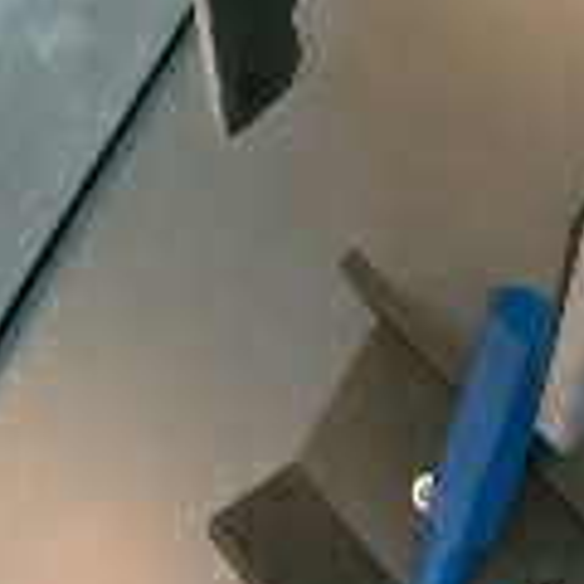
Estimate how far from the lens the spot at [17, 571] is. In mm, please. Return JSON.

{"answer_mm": 330}

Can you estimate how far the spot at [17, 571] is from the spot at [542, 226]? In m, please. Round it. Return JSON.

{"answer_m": 0.24}

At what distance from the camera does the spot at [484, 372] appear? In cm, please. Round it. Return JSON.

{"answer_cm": 19}

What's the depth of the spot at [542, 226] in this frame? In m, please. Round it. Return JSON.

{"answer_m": 0.27}

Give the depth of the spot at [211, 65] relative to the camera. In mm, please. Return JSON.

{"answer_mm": 160}

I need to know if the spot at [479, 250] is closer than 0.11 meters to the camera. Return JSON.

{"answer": false}

